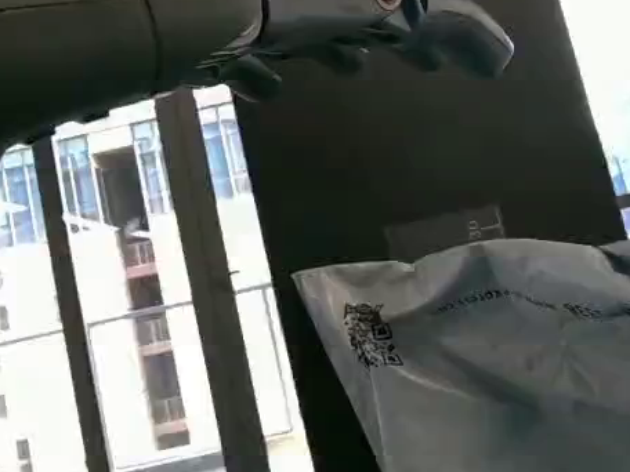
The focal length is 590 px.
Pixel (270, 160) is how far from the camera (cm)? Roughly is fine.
18 centimetres
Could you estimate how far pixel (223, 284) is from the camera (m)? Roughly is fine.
1.76 metres
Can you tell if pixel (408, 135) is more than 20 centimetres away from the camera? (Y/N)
N
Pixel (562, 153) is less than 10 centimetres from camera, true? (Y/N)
N
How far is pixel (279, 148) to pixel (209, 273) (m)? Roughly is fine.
1.60 metres
